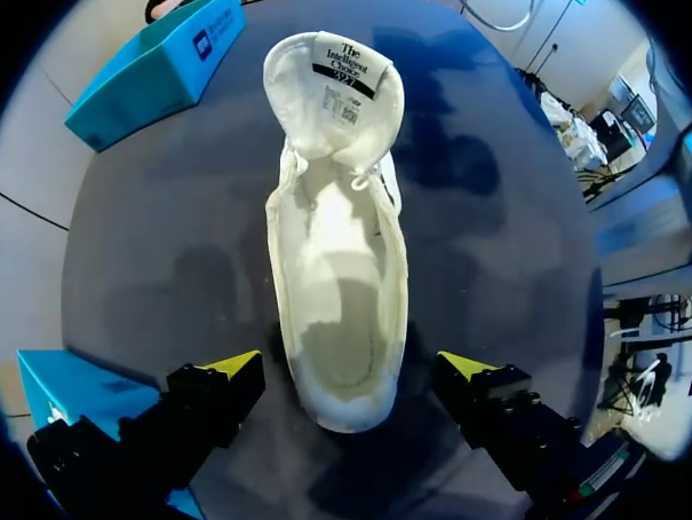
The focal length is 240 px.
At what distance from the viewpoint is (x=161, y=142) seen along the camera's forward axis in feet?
0.85

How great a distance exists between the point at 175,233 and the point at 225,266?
86 mm

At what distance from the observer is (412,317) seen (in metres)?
0.21

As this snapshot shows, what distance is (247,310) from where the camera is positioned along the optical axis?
21.3cm

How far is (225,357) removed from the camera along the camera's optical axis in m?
0.20

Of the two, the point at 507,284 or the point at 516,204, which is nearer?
the point at 507,284

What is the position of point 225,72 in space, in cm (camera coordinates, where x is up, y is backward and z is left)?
(33.3, -29.4, 21.5)

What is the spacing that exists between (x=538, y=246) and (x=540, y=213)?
0.05m

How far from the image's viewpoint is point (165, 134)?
0.865ft

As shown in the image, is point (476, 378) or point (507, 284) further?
point (507, 284)

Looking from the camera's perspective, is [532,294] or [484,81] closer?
[532,294]

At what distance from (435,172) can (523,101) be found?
322mm

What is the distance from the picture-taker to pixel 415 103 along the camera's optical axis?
10.70 inches

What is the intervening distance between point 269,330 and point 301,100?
188 mm

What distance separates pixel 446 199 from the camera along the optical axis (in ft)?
0.79

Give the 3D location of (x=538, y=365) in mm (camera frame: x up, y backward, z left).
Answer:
(-126, -200, -229)

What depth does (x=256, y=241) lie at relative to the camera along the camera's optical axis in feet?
0.75

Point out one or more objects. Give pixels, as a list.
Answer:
- shoe (336, 270)
